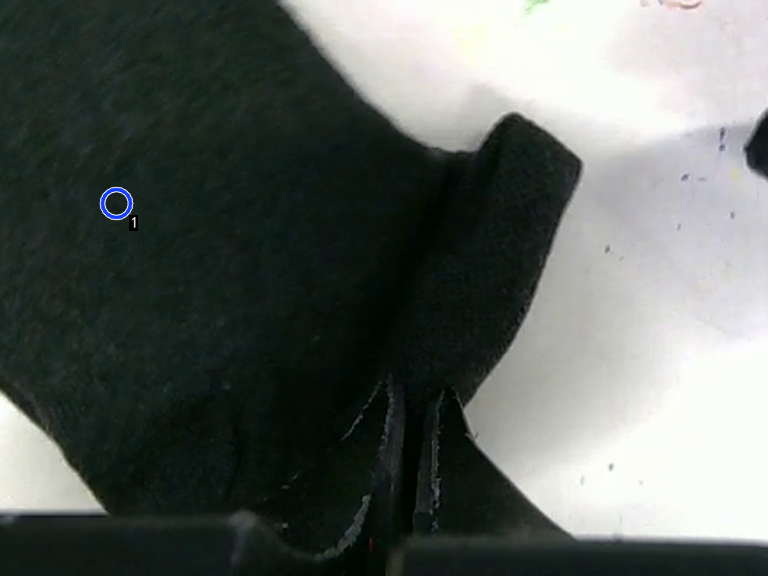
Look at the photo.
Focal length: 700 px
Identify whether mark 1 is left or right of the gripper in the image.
Left
